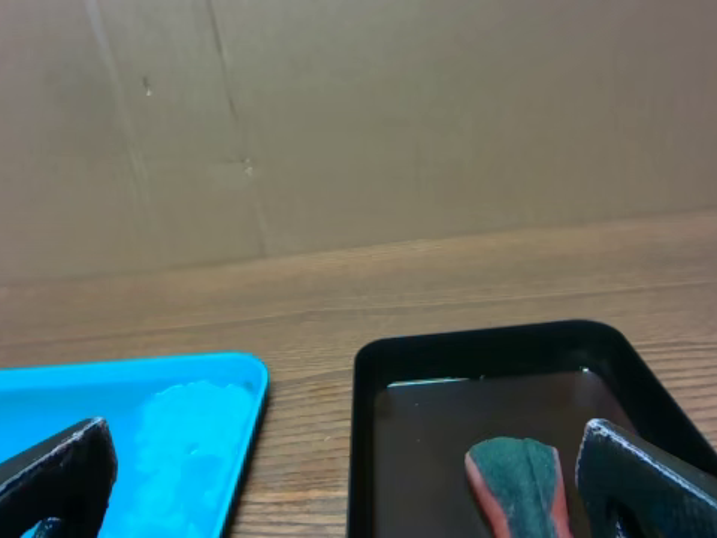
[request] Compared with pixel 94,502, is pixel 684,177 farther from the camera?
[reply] yes
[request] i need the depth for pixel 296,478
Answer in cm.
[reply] 31.3 cm
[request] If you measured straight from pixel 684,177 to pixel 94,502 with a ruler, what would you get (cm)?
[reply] 68.3 cm
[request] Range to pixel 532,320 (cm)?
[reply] 43.7 cm
